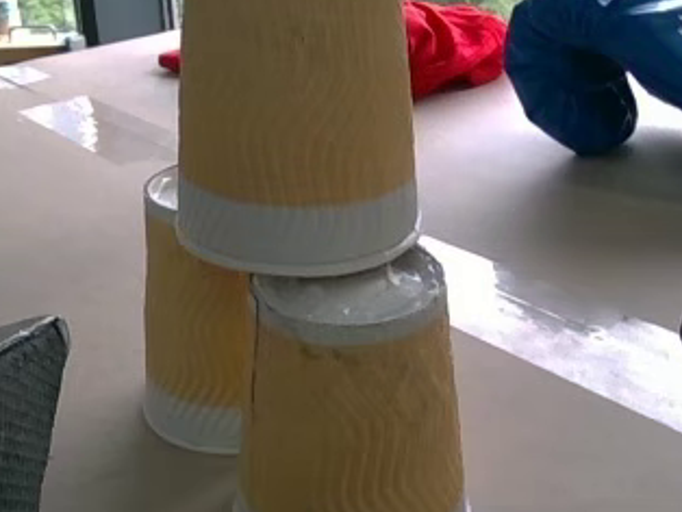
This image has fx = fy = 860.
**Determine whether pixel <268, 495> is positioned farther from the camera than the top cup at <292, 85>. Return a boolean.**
true

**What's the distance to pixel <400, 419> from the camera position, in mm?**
Close to 204 millimetres.

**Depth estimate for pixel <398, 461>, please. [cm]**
The camera is 20.7 centimetres from pixel <398, 461>.

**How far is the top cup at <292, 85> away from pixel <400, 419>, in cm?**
Roughly 8.1 centimetres.

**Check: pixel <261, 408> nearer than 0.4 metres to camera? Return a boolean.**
true

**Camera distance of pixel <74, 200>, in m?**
It's roughly 0.472 metres from the lens.

